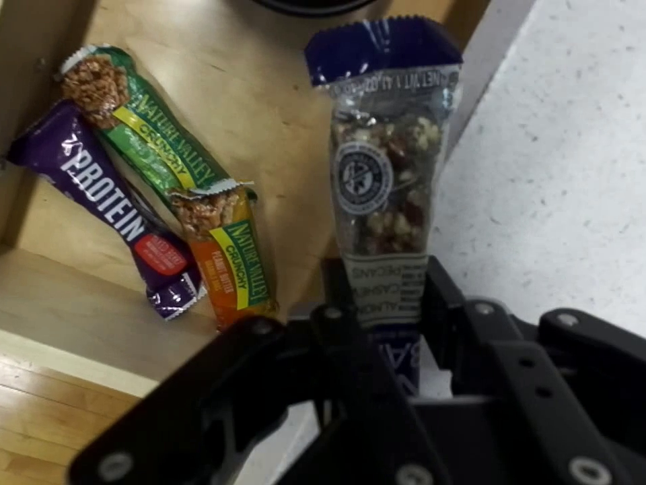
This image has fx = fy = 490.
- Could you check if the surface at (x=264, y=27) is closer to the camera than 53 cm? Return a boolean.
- true
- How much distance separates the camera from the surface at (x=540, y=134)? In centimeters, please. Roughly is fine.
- Looks like 18 cm.
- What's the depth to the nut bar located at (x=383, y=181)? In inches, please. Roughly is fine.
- 5 in.
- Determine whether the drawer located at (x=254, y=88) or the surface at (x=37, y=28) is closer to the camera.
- The surface at (x=37, y=28) is closer.
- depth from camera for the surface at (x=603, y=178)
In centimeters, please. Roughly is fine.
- 19 cm or so.
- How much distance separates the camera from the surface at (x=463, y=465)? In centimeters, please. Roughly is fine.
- Around 8 cm.
